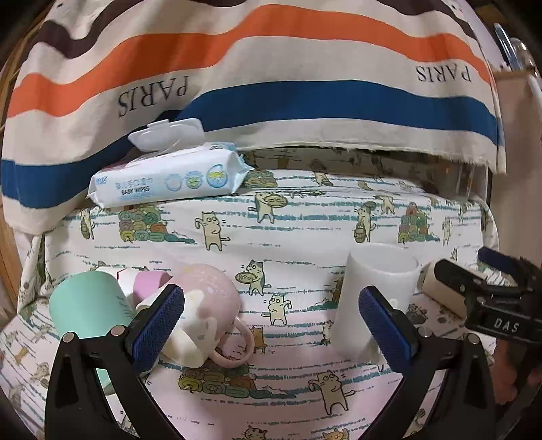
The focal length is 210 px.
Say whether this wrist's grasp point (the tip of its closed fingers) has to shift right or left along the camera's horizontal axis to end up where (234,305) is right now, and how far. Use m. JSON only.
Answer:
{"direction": "left", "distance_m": 0.037}

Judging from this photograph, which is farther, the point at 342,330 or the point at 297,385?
the point at 342,330

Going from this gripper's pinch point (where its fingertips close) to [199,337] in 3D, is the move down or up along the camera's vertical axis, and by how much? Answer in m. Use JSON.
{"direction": "down", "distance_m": 0.057}

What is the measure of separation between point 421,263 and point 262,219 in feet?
0.90

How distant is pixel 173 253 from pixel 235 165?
5.38 inches

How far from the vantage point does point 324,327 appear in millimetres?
229

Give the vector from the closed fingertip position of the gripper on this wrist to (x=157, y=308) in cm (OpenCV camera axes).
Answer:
(-5.1, 0.3, -5.1)

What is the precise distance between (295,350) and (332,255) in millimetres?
129

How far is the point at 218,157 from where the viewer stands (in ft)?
0.71

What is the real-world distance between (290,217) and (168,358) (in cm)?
21.3

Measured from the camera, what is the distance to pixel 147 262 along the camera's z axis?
0.25 metres

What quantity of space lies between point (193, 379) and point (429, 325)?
11.57 inches

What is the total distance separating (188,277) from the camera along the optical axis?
0.19m

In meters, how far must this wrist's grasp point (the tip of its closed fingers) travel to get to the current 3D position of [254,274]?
0.14

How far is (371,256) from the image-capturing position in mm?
175

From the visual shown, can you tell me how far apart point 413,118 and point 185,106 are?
377mm

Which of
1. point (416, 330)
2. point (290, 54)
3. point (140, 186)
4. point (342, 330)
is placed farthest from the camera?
point (290, 54)

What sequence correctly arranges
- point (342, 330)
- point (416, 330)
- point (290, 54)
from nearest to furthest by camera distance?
point (416, 330) < point (342, 330) < point (290, 54)

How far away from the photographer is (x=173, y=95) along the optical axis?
0.773 feet

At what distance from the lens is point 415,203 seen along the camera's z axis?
26.3 centimetres

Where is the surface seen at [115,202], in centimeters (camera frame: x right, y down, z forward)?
(-19.1, -2.9, 20.6)

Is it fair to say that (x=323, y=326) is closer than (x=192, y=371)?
No

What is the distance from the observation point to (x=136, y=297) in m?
0.20

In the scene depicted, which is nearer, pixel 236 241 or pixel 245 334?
pixel 245 334

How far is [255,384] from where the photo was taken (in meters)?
0.15

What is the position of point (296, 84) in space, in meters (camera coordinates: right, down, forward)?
(0.040, -0.208, 0.254)

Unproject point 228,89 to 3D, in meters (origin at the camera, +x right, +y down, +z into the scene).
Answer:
(-0.057, -0.188, 0.238)
